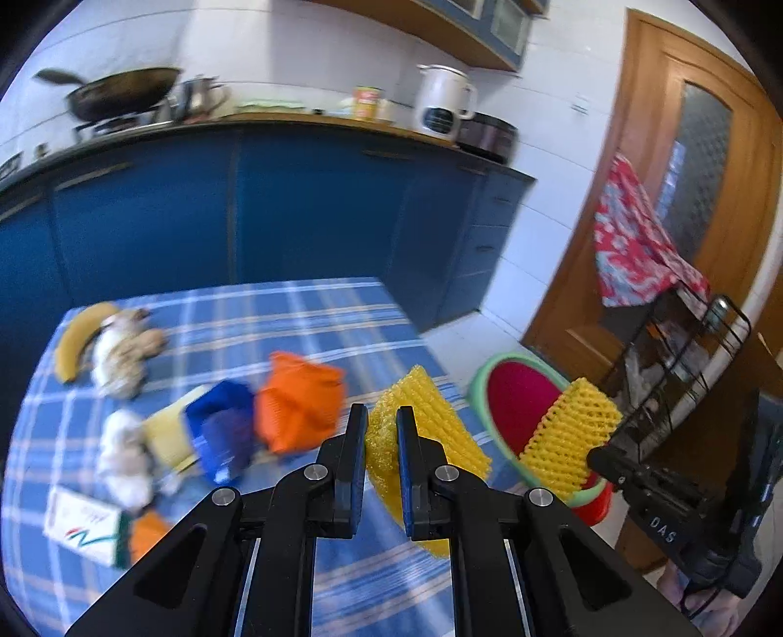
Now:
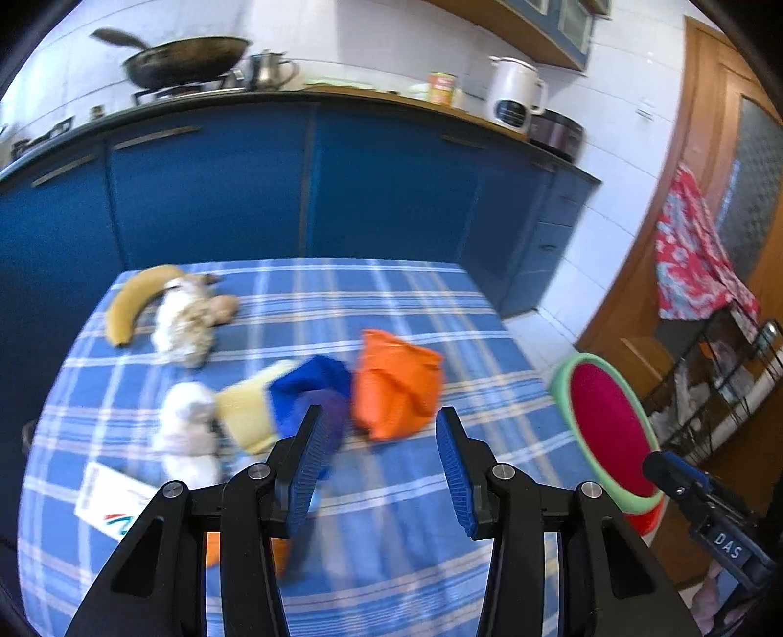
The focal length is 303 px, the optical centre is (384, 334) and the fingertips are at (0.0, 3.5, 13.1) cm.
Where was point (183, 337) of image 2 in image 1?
[116, 371]
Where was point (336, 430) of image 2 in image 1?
[244, 447]
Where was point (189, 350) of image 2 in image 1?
[121, 382]
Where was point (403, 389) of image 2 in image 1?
[299, 406]
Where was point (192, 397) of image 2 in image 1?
[121, 424]
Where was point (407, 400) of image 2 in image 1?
[305, 415]
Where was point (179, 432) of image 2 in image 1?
[115, 456]
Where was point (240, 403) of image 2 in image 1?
[163, 427]
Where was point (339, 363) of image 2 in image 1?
[243, 386]
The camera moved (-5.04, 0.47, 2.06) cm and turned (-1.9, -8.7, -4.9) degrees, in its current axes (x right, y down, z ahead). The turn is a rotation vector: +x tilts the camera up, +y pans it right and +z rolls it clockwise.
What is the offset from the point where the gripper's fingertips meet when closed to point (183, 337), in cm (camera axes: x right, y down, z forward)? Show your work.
Match in image 1: (116, 371)
Lens distortion: too large to triangulate
Depth by eye ≈ 21.4 cm
Right of the camera ≈ -16.9 cm
Down from the camera ≈ 0.2 cm
From the fingertips = (right, down, depth) - fingertips = (-16.9, 0.2, 21.4) - (0.0, 3.5, 13.1) = (-16.9, -3.3, 8.3) cm
Would closing now pinch that exact spot? no
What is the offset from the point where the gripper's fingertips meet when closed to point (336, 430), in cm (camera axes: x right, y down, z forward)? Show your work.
Match in image 1: (244, 447)
Lens distortion: too large to triangulate
Depth by eye ≈ 20.3 cm
Right of the camera ≈ -3.4 cm
Down from the camera ≈ 6.7 cm
From the fingertips = (right, down, depth) - fingertips = (-3.4, 6.7, 20.3) - (0.0, 3.5, 13.1) = (-3.4, 3.2, 7.2) cm
Would closing now pinch that exact spot? no
